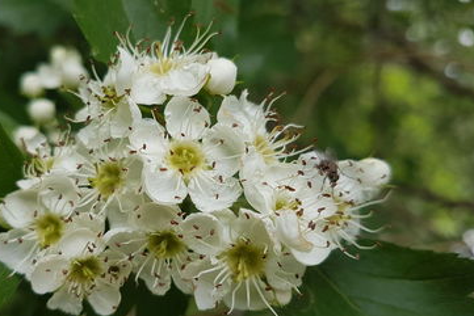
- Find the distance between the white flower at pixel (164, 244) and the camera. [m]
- 0.137 meters
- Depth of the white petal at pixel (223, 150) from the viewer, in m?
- 0.137 meters
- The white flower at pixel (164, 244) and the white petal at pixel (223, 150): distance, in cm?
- 1.6 centimeters
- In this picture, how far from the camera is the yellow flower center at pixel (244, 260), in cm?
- 13.7 centimeters
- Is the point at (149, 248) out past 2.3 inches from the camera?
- yes
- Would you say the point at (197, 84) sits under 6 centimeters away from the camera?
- no
